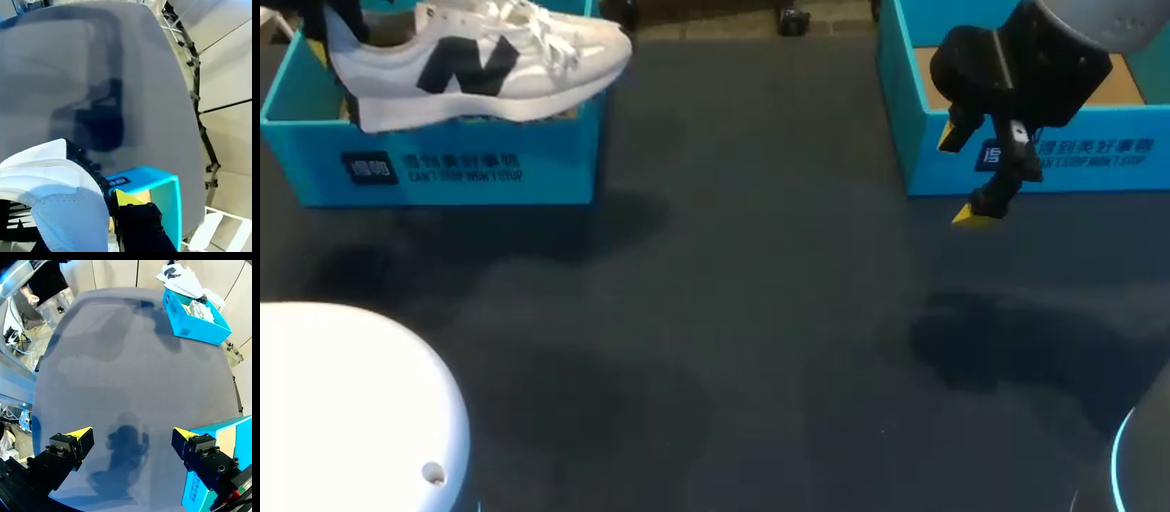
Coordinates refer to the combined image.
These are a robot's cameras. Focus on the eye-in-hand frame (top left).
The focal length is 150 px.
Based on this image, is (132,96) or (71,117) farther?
(132,96)

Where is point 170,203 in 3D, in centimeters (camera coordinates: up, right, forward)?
(-17.3, 10.7, 28.7)

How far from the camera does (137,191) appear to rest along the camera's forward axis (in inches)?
9.30

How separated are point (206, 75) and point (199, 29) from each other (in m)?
0.64

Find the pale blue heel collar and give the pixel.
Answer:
(71, 230)

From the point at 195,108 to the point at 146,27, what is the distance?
3.939 ft

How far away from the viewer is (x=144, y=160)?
39.8 cm

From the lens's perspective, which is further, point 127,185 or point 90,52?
point 90,52

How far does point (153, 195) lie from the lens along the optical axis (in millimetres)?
365

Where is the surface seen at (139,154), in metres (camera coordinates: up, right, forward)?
(-0.078, 0.038, 0.396)

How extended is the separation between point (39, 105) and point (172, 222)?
17.52 inches

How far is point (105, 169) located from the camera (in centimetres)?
36.2

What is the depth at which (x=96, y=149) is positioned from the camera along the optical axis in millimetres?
362

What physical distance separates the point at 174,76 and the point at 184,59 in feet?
4.53

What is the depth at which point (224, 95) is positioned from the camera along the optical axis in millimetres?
1044

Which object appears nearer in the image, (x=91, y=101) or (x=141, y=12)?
(x=91, y=101)

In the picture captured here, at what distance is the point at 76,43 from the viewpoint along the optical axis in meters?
0.38

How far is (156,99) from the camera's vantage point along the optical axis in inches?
17.12
